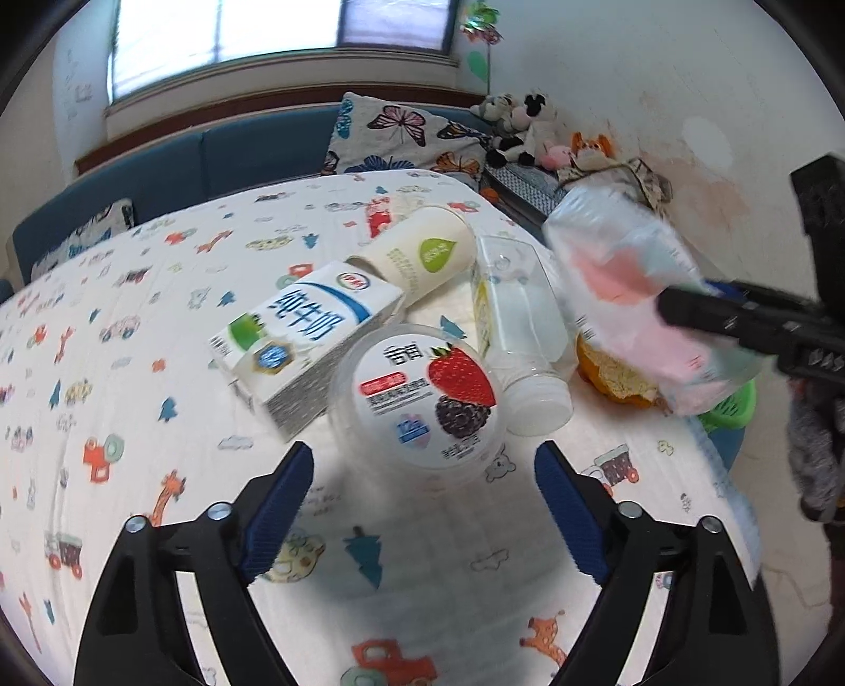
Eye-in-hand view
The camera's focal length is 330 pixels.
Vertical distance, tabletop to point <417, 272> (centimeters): 4.2
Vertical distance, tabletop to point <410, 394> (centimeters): 4.0
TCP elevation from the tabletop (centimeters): 4.4
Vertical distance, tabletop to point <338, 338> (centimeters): 4.4
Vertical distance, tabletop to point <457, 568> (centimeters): 0.0
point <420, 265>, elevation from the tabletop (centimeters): 4.5
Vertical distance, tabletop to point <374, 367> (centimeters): 4.5
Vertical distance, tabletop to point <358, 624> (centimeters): 0.0
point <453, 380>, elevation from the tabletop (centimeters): 3.6
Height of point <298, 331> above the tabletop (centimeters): 4.2
